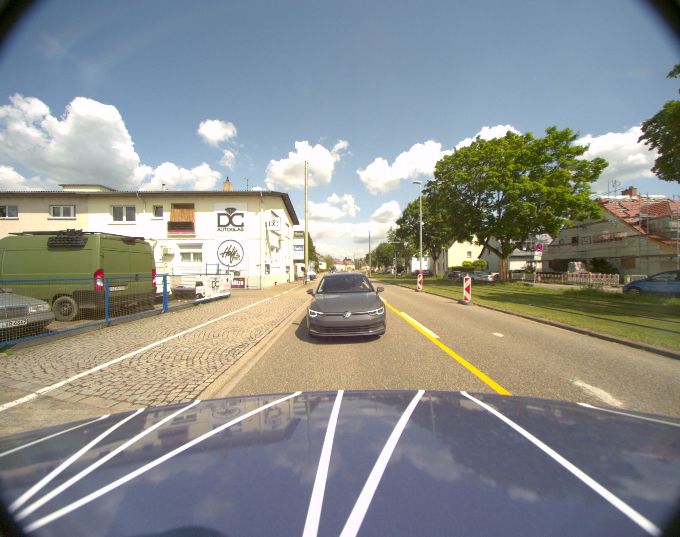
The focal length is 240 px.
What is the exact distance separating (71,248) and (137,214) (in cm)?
1429

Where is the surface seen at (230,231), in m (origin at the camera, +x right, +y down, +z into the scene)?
(-8.27, -2.94, 17.77)

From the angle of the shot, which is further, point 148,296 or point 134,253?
point 134,253

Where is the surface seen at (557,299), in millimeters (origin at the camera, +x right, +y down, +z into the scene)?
(11823, 1539, 13069)

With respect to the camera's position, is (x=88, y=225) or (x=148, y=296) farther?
(x=88, y=225)

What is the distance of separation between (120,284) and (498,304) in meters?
13.9

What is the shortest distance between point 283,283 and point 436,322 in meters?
18.3

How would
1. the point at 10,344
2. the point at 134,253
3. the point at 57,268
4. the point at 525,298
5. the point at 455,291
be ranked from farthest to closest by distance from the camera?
the point at 455,291 > the point at 525,298 > the point at 134,253 > the point at 57,268 > the point at 10,344

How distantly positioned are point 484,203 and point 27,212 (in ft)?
133

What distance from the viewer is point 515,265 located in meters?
41.4

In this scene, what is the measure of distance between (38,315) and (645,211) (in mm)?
43783

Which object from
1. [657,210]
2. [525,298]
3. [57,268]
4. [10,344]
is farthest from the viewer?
[657,210]

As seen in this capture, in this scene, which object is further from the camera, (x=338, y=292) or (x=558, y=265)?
(x=558, y=265)

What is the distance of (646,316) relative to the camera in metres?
8.32

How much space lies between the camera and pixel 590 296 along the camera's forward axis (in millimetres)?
13087

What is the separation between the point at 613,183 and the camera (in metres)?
25.2

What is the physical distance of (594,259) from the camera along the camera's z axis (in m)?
26.3

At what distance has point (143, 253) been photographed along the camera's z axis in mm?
8217

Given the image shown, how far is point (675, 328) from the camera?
666cm

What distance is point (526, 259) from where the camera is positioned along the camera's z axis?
41375 mm

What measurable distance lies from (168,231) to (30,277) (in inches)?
482

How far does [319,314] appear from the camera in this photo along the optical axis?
4.82m

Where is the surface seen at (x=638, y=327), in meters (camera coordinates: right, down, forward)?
(8.32, 1.59, 6.69)
